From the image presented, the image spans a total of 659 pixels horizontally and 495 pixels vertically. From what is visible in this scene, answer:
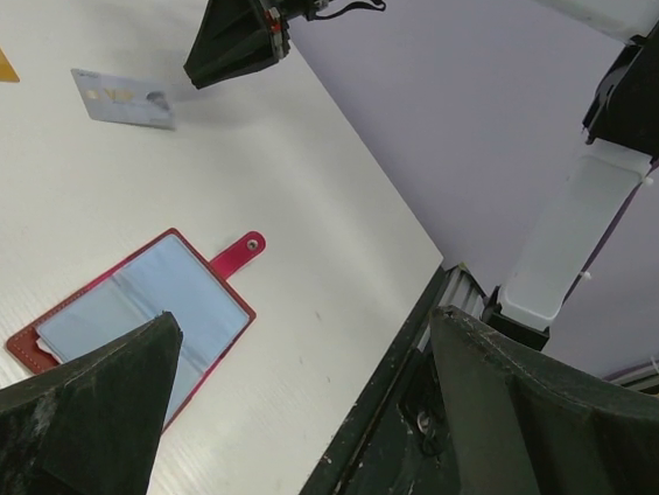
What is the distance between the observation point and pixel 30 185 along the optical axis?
31.0 cm

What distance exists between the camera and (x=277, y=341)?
0.41m

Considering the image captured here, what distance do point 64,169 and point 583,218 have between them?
43.3 centimetres

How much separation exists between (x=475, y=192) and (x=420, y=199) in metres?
0.09

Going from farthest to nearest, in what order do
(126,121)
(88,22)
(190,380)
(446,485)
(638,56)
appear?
(446,485) → (88,22) → (126,121) → (638,56) → (190,380)

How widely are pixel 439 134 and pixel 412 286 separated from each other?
0.27m

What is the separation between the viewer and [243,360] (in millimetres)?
367

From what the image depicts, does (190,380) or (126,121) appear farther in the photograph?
(126,121)

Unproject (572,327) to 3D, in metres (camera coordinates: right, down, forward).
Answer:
(0.408, 0.135, 0.765)

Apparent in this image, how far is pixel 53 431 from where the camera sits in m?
0.08

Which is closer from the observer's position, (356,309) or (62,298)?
(62,298)

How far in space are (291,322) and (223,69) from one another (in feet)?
0.80

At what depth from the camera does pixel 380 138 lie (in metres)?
0.81

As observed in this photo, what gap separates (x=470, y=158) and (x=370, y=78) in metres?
0.22

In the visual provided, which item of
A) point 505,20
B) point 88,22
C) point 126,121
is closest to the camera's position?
point 126,121

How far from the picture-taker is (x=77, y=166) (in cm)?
34.6

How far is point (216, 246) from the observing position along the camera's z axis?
1.346ft

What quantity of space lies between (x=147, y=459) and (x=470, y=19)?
74.7cm

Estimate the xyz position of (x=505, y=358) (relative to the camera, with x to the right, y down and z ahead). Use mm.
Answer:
(37, 23, 95)

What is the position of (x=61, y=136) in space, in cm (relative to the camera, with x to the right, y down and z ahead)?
(-20.7, -8.6, 34.9)

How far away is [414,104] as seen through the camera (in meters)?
0.77

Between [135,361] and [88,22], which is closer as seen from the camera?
[135,361]

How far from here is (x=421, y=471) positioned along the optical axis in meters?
0.46
